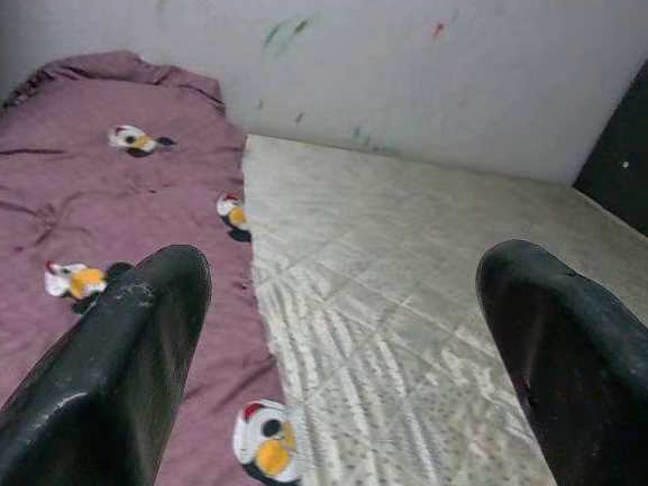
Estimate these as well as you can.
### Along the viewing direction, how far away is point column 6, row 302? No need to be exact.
54 centimetres

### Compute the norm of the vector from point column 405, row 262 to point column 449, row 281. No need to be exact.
9 centimetres

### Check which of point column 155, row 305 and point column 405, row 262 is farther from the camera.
Point column 405, row 262

